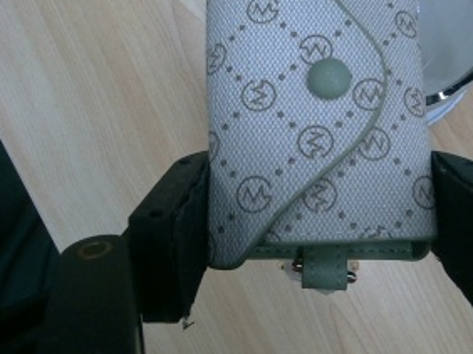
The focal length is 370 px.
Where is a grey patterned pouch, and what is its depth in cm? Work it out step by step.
Pixel: (322, 185)
Edges: (209, 121), (422, 117)
Apparent size = √((422 − 209)² + (121 − 117)²) = 213 px
Actual size ≈ 5.0 cm
Depth = focal length × actual size / apparent size = 370 × 5.0 / 213 = 8.7 cm
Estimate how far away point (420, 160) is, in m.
0.085
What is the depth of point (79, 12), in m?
0.225
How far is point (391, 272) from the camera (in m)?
0.248
